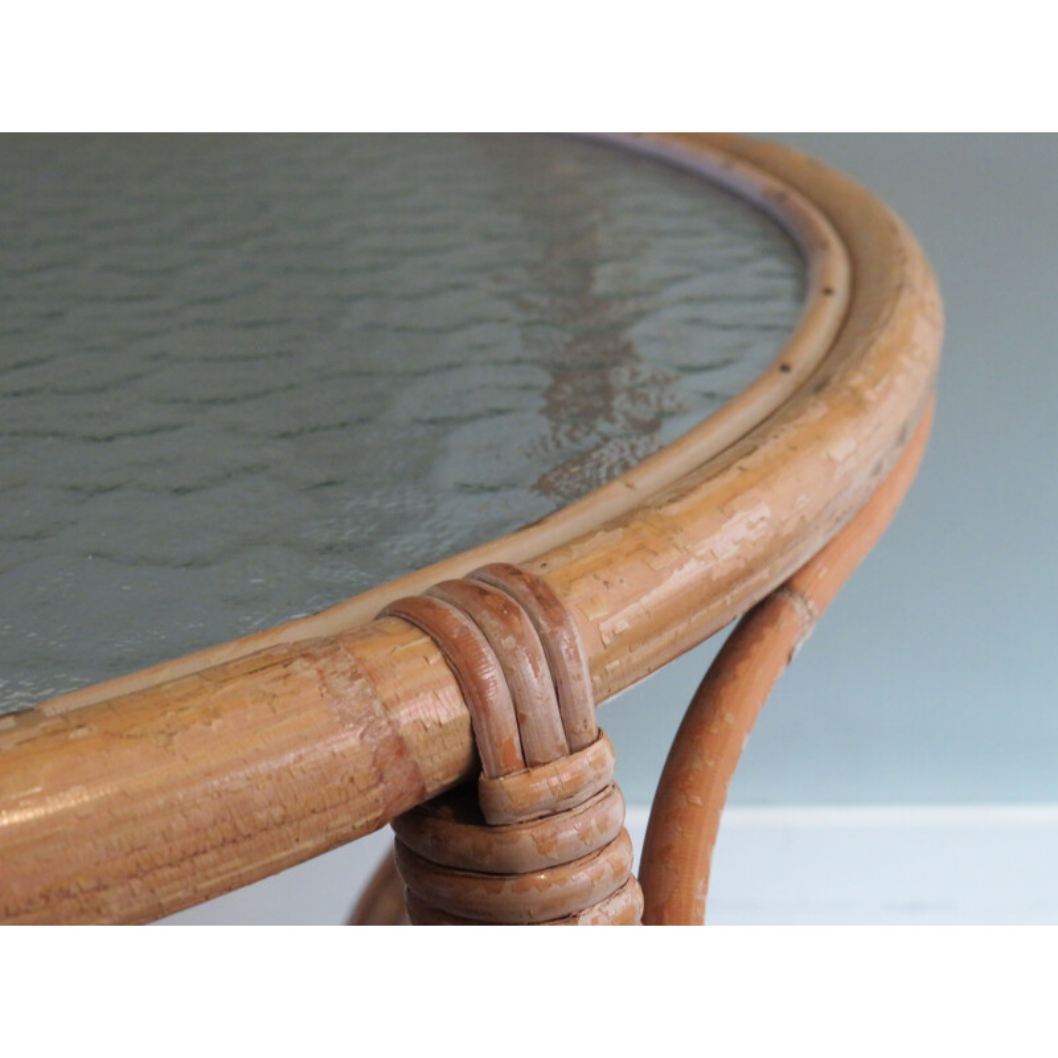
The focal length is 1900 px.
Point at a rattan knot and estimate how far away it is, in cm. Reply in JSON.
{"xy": [525, 770], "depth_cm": 32.3}
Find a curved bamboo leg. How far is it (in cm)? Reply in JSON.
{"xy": [742, 706], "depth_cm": 43.9}
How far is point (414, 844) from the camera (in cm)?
33.7
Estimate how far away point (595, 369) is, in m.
0.477
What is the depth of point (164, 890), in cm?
29.9
